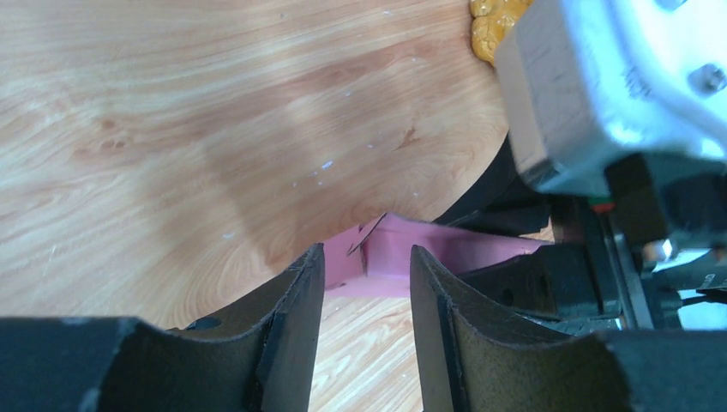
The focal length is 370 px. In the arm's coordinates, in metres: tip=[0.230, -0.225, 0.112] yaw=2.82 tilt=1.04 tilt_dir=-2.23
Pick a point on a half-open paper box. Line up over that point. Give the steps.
Half-open paper box: pixel (367, 251)
Spot straight below the gripper: (288, 243)
Offset right in the picture ≈ 0.013 m
Offset up in the picture ≈ 0.000 m
Picture right, in the arm's axes = (cos(yaw), sin(yaw)) = (cos(2.82), sin(2.82)) = (-0.949, 0.316)
Picture up, in the arm's axes = (-sin(yaw), cos(yaw)) = (-0.316, -0.949)
Move = offset right × picture right + offset up × picture up = 0.013 × (-0.949, 0.316) + 0.000 × (-0.316, -0.949) = (-0.012, 0.004) m
Goal = tip + move = (0.230, -0.225) + (-0.012, 0.004) = (0.218, -0.221) m
Distance to move = √((-0.012)² + 0.004²) = 0.013 m
Lined up to begin with (within 0.02 m)? 0.013 < 0.02, so yes
